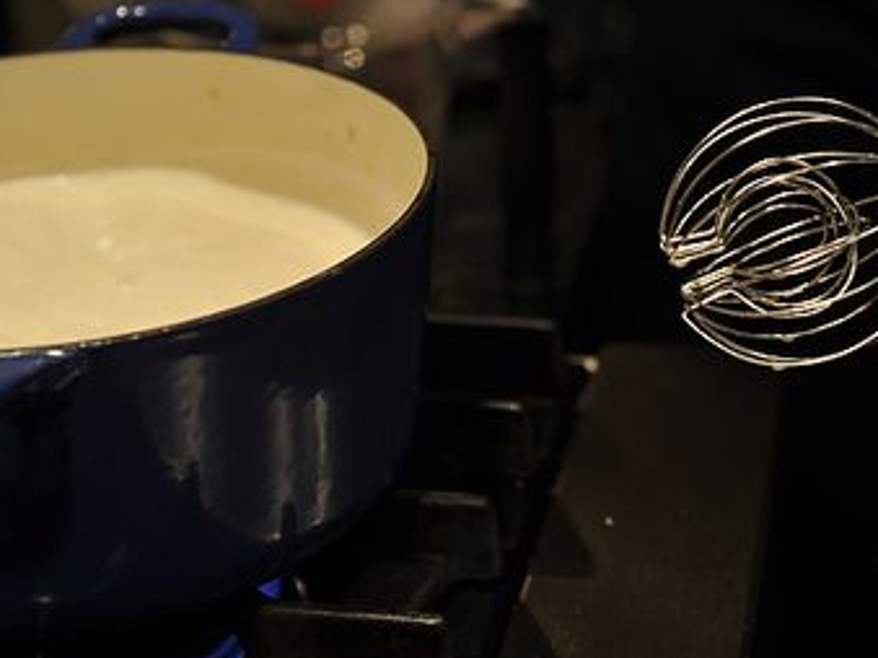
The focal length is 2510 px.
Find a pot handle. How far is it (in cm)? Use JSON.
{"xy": [167, 19], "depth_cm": 118.6}
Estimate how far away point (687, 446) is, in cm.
118.8
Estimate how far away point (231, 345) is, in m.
0.941
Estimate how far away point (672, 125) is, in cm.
144.5
